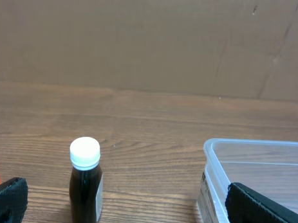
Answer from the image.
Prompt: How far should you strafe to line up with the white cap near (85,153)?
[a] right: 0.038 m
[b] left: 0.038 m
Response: b

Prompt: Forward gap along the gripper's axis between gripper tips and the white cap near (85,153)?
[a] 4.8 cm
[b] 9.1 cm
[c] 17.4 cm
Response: b

